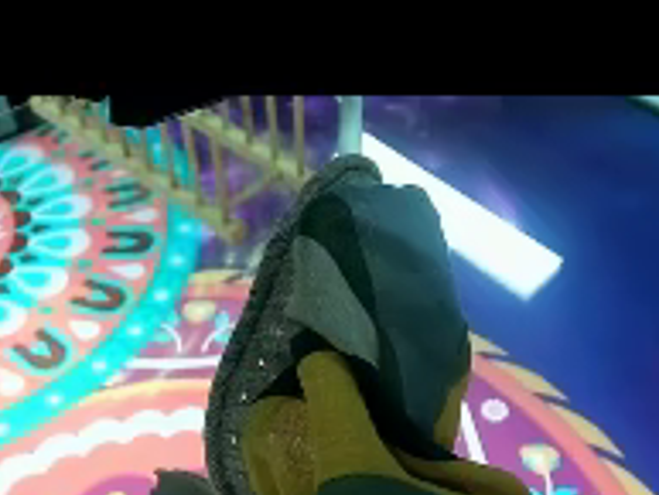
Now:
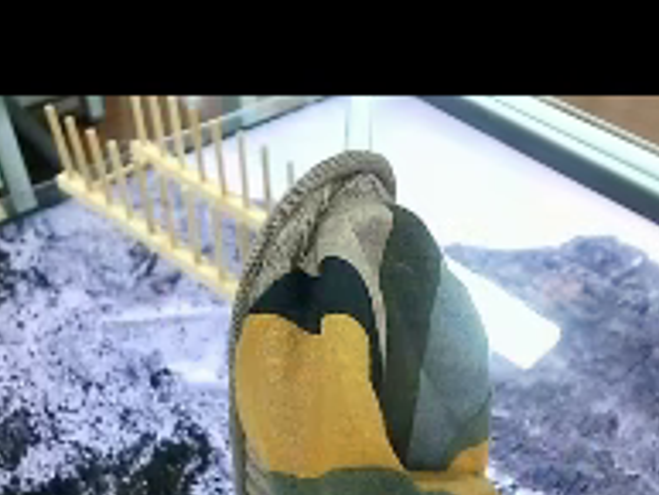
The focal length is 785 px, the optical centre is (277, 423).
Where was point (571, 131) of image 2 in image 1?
out of view
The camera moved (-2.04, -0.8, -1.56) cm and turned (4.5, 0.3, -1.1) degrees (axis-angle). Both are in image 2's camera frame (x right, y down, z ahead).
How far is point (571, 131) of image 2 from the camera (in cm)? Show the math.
In image 1: out of view, so can't triangulate
Depth ≈ 98.2 cm
